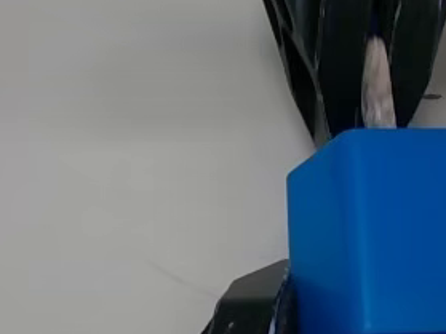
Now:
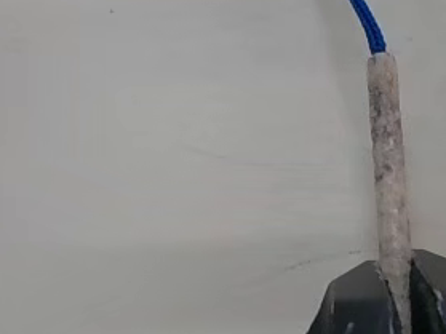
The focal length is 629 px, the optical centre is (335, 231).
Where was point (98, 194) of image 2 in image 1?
[25, 297]
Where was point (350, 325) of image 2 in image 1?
on the gripper
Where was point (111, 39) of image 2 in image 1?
[95, 108]
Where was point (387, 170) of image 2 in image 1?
out of view
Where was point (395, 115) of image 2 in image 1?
hidden
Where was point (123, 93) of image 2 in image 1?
[89, 177]
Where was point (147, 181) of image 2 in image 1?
[84, 293]
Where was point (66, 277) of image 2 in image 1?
out of view
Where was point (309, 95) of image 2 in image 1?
hidden
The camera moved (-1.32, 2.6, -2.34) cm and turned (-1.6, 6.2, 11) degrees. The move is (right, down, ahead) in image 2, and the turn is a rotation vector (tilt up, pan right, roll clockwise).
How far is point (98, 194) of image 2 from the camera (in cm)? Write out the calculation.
Same point in image 1: (25, 297)
Lens distortion: small
Corrected for the turn = (25, 297) rotated by (1.6, -6.2, -11) degrees = (-45, 351)
Disparity in y = 351 - 194 = 157 px
Pixels from centre = 351 - 231 = 120 px
Depth = (focal length × move down - pixels from centre × move ahead) / disparity = (629 × 2.6 - 120 × (-2.34)) / 157 = (1635.4 - (-280.8)) / 157 = 1916.2 / 157 = 12.2 cm
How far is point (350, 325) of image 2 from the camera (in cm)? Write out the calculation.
Same point in image 1: it moves with the camera, so can't triangulate
Estimated depth ≈ 7.3 cm
